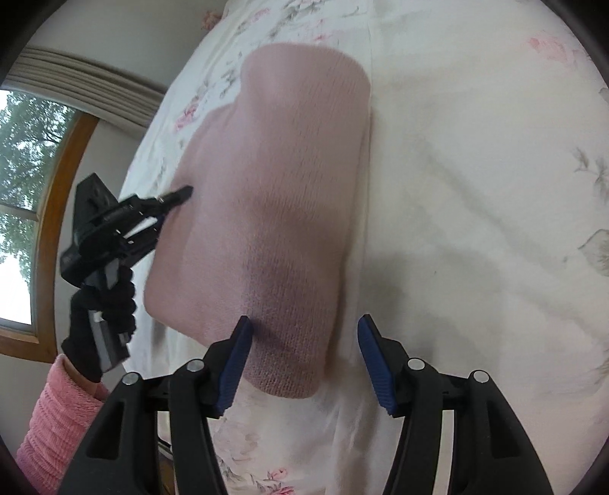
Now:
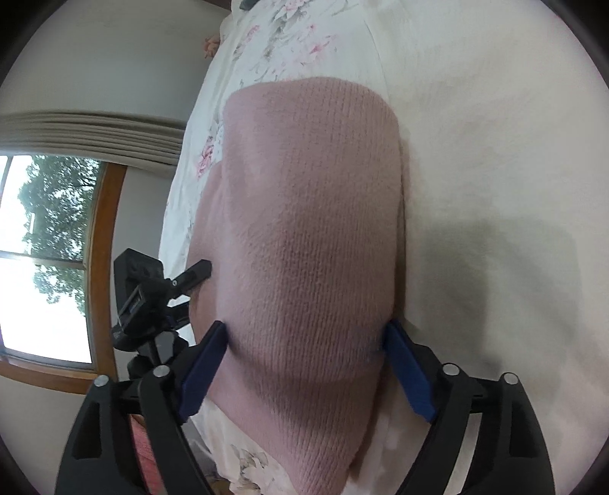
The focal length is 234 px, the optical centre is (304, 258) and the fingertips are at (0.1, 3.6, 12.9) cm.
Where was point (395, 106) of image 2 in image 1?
[374, 86]
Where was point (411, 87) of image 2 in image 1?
[390, 77]
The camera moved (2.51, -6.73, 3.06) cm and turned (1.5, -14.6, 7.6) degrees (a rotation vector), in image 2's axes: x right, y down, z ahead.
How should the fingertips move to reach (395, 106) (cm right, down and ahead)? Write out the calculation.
In image 1: (374, 86)
Lens distortion: too large to triangulate
Depth by eye ≈ 12.2 cm
Right of the camera ≈ 6.0 cm
Down from the camera ≈ -10.1 cm
From the fingertips = (right, down, depth) - fingertips = (6.0, -10.1, 12.2) - (0.1, 3.6, 12.9) = (5.9, -13.7, -0.7) cm
If I closed now, would that point be between the fingertips? no
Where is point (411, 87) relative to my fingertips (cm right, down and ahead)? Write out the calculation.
In image 1: (390, 77)
Lens distortion: too large to triangulate
Depth by eye ≈ 11.1 cm
Right of the camera ≈ 7.1 cm
Down from the camera ≈ -11.4 cm
From the fingertips = (right, down, depth) - fingertips = (7.1, -11.4, 11.1) - (0.1, 3.6, 12.9) = (7.0, -15.0, -1.8) cm
If I closed now, would that point be between the fingertips? no
